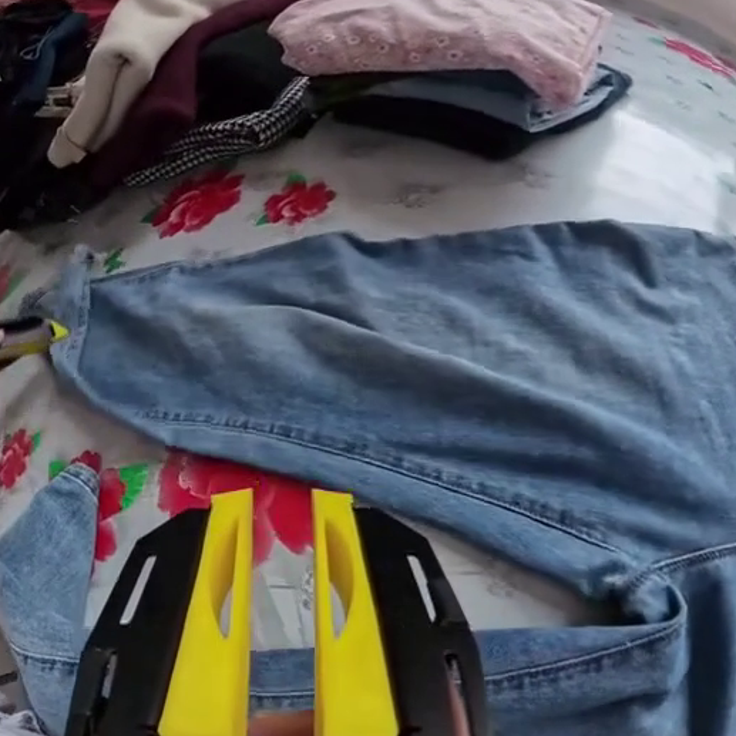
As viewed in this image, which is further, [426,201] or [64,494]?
[426,201]

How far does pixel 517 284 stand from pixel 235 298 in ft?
0.78

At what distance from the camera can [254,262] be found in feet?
1.25

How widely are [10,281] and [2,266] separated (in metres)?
0.12

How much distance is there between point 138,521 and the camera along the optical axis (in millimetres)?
256

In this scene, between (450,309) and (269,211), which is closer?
(450,309)

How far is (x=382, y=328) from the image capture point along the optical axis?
1.019 ft

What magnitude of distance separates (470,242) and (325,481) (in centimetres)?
23.5

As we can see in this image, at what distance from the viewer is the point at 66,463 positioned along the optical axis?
0.992 ft

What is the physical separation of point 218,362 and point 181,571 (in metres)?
0.27

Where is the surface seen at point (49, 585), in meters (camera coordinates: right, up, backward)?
(-0.243, -0.154, -0.205)

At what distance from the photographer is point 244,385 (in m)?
0.30

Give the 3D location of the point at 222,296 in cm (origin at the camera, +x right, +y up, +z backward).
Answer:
(-13.1, 7.2, -36.6)

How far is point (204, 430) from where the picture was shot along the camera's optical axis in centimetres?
28.5

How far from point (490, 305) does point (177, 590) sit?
0.29 meters

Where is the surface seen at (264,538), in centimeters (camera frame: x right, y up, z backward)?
(-6.6, -11.0, -23.7)

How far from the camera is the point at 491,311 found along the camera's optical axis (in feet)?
1.00

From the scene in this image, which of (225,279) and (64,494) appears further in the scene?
(225,279)

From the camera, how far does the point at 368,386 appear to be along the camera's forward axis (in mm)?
283

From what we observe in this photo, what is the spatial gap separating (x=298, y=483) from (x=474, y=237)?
253mm

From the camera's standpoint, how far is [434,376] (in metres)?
0.28
